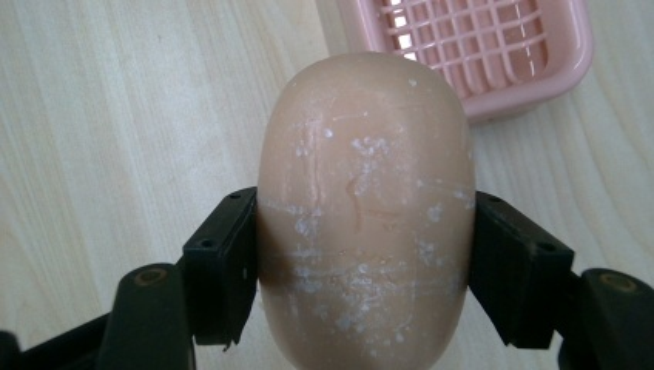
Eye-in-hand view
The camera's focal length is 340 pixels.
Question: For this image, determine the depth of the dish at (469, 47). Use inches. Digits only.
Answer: 5.6

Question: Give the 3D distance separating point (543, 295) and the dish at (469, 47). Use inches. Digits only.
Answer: 4.4

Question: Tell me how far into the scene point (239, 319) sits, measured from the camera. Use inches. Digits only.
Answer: 3.0

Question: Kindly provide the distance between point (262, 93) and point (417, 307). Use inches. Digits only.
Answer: 4.9

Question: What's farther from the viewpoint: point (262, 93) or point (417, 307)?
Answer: point (262, 93)

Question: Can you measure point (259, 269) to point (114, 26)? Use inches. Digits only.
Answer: 6.0

